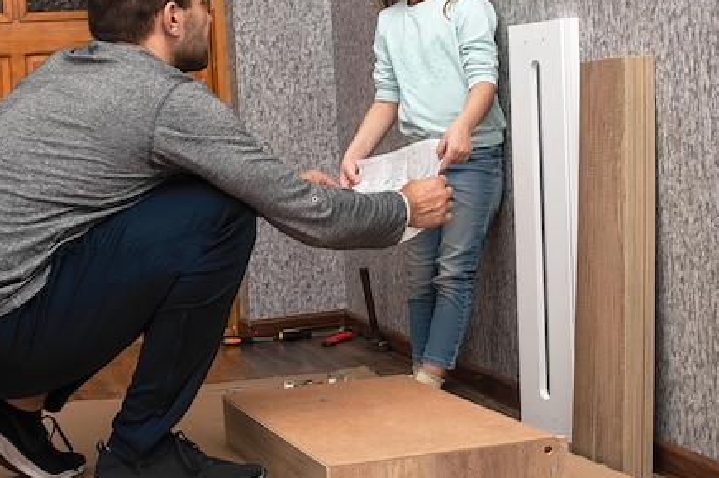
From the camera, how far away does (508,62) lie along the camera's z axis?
297 cm

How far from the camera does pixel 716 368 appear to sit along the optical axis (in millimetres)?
2213

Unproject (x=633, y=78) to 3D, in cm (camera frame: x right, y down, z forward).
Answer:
(45, -27, 234)

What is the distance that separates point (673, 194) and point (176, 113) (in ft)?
2.69

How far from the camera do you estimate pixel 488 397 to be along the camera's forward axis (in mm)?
3083

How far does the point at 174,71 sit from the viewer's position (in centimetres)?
224

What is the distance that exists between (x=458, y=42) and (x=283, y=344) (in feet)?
4.30

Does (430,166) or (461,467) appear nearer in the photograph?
(461,467)

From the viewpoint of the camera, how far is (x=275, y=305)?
163 inches

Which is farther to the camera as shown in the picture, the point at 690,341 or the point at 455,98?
the point at 455,98

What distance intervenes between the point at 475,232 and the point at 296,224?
79 centimetres

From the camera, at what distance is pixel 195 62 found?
2.41 metres

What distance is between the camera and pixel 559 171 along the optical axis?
2621 mm

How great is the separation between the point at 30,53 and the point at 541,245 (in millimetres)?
1867

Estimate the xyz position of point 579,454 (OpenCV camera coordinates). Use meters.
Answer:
(0.38, 0.38, 2.48)

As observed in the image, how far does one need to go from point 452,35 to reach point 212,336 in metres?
0.96

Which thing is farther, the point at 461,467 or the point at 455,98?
the point at 455,98

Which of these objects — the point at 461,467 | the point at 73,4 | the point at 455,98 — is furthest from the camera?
the point at 73,4

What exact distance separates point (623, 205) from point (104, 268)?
85 cm

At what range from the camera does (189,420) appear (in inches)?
114

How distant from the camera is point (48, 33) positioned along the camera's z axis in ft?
13.0

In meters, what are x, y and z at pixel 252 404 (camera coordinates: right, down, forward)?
(-0.19, 0.30, 2.56)

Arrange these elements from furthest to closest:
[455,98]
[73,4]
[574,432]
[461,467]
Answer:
[73,4]
[455,98]
[574,432]
[461,467]
